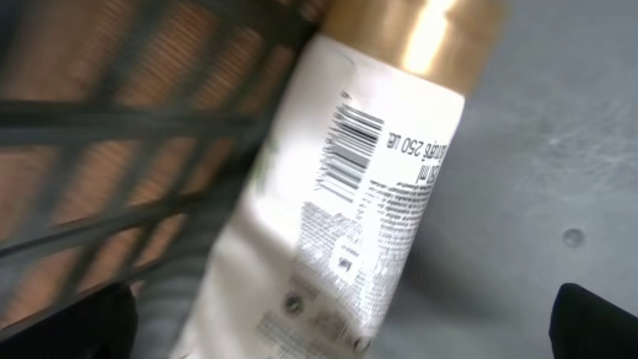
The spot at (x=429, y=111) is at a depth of 0.105 m.
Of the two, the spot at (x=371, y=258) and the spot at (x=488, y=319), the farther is the spot at (x=488, y=319).
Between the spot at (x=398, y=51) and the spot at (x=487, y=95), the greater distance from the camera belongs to the spot at (x=487, y=95).
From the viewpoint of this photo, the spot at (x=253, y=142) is 0.164 m away.
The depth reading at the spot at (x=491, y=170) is 0.144 m.
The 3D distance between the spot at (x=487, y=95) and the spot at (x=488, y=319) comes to 0.087 m.
